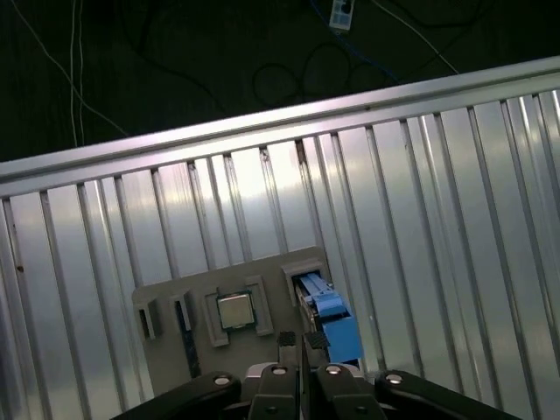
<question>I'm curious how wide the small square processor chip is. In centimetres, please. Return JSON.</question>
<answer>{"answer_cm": 3.5}</answer>
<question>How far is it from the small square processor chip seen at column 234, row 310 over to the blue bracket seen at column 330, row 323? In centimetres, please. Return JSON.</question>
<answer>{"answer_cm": 15.8}</answer>
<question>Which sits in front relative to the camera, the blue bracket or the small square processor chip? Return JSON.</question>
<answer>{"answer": "blue bracket"}</answer>
